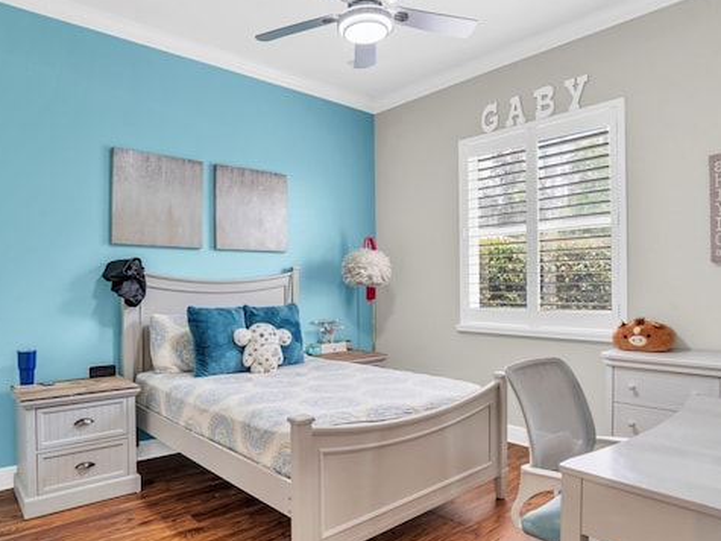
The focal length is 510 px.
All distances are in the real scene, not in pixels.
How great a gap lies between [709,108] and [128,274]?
3.63 meters

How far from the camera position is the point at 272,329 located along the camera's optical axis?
3421 mm

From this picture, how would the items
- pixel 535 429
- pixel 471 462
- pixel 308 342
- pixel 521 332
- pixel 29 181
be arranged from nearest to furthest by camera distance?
pixel 535 429 < pixel 471 462 < pixel 29 181 < pixel 521 332 < pixel 308 342

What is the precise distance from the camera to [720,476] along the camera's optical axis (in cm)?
120

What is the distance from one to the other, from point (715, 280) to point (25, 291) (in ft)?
13.3

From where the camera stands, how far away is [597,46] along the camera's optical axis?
3443 millimetres

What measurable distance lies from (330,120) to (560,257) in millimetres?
2386

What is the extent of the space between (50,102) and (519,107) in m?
3.20

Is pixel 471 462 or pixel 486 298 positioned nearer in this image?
pixel 471 462

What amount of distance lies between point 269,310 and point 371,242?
1.41 m

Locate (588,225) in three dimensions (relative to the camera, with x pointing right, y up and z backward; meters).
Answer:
(1.54, 0.30, -3.46)

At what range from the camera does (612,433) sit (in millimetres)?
2890

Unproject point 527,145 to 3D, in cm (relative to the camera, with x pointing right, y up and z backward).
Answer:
(124, 92, -380)

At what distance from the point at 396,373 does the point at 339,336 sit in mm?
1473

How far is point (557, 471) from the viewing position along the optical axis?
175 cm

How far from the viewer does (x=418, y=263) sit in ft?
15.1

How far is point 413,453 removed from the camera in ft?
7.53

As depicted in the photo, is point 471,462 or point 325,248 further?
point 325,248

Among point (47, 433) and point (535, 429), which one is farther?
point (47, 433)

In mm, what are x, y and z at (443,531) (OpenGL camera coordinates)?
(407, -1273, -2429)

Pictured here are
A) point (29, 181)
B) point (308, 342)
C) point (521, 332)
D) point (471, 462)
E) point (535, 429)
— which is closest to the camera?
point (535, 429)

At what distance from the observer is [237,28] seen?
3521 mm

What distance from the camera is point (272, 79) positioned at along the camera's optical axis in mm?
4235
